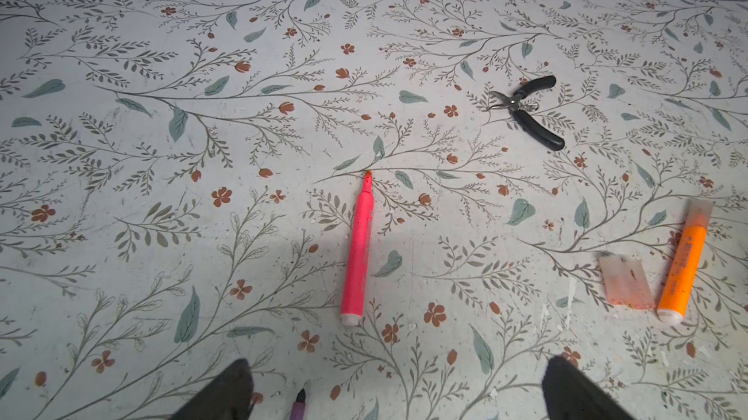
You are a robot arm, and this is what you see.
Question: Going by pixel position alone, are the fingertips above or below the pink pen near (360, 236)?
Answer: below

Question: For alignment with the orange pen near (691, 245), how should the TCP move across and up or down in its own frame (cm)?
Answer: right 26.2 centimeters, then down 6.1 centimeters

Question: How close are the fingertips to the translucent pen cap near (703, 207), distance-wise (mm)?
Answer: about 353 millimeters

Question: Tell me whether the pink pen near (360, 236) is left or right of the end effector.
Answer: left

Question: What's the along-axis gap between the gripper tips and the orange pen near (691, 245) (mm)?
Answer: about 156 millimeters

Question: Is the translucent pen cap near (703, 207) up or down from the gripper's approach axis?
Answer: down

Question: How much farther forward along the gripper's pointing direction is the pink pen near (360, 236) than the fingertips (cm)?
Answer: about 13.8 centimeters

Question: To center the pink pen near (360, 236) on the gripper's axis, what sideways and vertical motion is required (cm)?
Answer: left 2.7 centimeters, then down 3.9 centimeters

